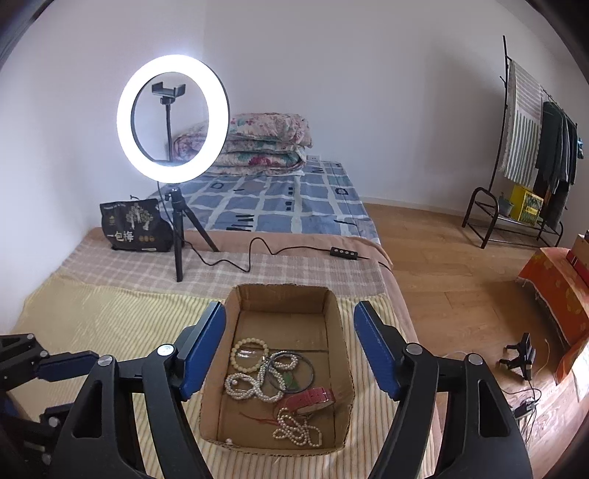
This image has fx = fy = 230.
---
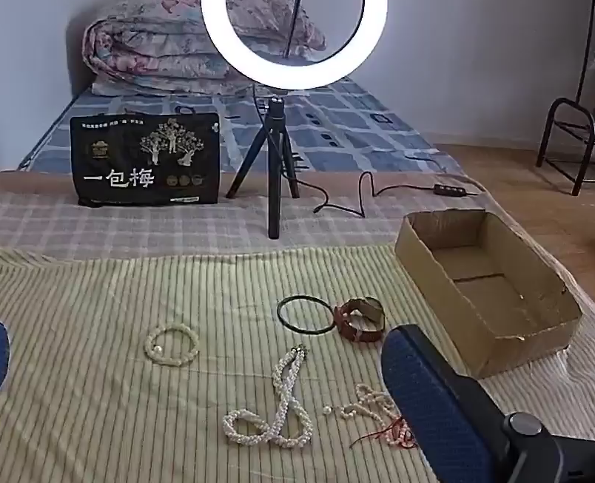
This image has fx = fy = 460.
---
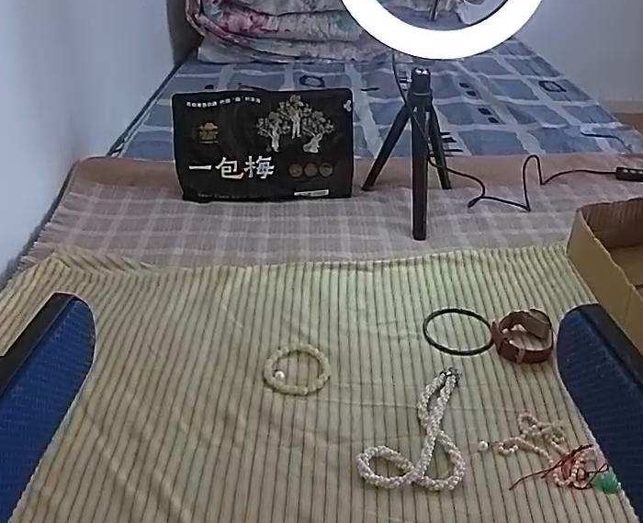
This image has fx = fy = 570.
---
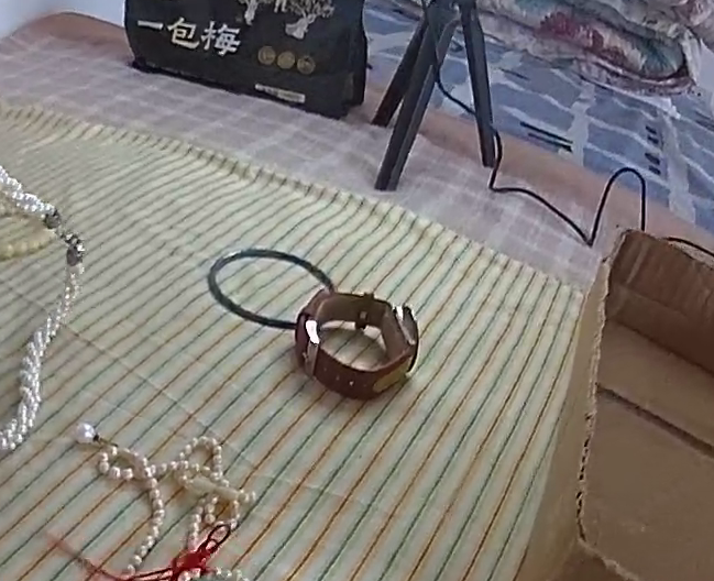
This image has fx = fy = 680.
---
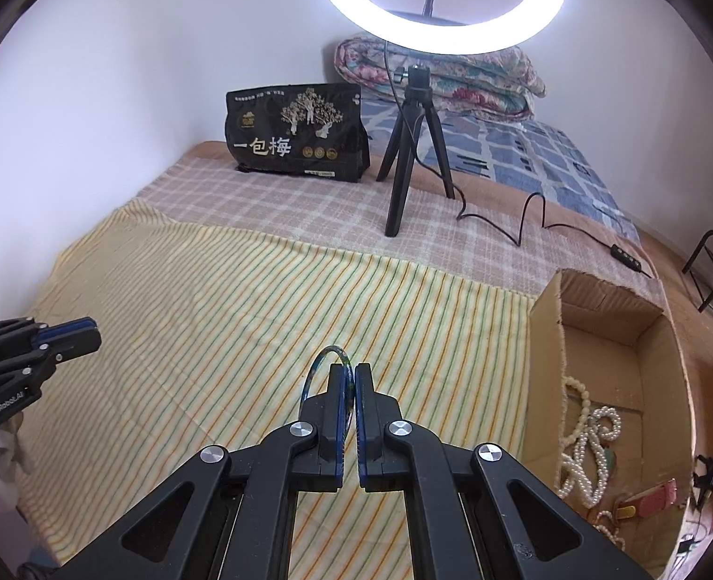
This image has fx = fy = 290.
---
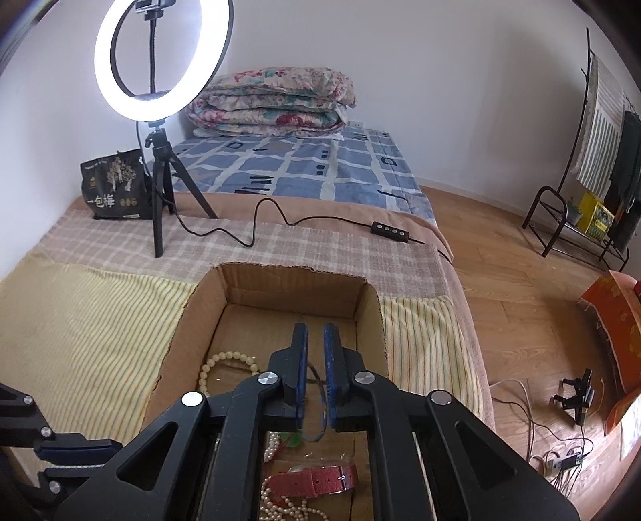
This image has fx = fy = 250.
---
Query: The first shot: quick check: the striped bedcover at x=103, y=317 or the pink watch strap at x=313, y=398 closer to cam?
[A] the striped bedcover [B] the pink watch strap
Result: B
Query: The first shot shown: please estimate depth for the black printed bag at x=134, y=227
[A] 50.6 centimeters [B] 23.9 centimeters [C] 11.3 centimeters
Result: A
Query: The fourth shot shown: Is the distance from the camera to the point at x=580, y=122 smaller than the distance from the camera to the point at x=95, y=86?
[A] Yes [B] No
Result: B
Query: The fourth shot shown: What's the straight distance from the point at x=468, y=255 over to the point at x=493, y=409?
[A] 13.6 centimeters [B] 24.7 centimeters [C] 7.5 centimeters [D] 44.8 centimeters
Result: A
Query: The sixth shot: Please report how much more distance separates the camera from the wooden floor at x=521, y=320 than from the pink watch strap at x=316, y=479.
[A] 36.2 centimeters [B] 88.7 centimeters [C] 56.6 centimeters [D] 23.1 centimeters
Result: C
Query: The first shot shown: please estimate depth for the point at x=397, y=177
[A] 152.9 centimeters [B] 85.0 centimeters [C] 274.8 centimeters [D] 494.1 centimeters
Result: A
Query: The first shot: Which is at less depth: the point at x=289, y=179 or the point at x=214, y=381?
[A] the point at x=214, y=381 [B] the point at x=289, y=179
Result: A
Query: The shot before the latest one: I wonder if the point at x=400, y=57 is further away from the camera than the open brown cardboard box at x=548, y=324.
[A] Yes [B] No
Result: A
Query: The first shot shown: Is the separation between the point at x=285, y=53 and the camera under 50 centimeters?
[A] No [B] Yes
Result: A
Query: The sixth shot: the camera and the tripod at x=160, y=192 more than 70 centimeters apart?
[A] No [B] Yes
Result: A
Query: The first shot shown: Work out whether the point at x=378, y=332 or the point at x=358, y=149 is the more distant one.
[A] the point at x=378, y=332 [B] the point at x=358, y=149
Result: B
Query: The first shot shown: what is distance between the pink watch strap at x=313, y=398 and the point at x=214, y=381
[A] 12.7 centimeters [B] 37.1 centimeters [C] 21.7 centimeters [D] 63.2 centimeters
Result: A
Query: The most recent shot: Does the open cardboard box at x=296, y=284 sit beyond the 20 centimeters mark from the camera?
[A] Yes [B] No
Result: A
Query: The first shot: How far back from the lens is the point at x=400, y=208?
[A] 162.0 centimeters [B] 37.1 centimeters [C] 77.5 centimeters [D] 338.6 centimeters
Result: A
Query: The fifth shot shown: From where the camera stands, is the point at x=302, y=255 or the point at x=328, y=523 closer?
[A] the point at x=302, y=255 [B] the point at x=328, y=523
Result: B
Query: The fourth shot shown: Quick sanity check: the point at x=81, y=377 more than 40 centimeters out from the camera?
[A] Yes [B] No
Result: B
